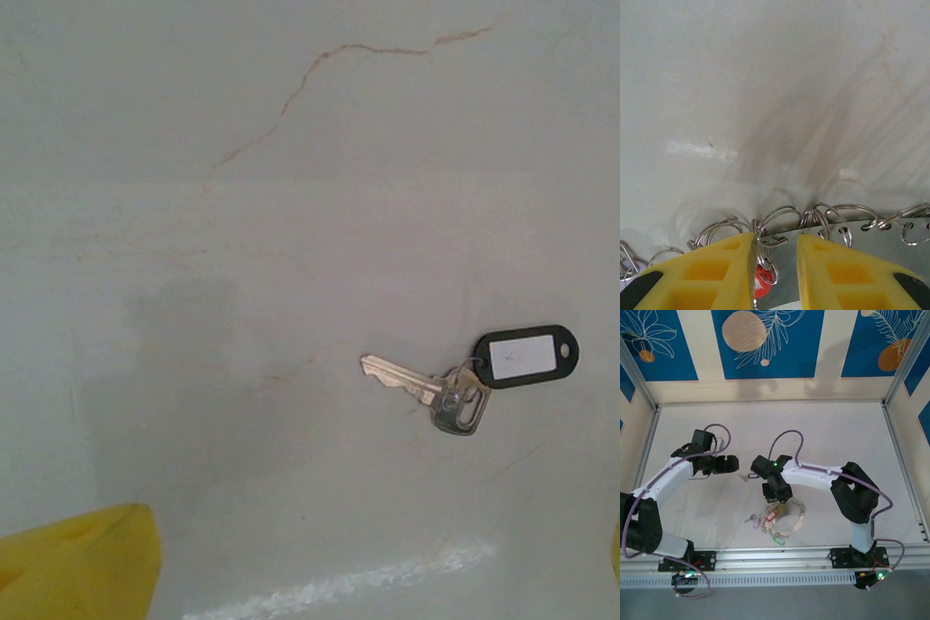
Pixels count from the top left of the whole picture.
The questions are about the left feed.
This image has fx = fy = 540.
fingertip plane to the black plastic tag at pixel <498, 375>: 110 mm
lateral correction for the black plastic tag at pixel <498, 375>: Right
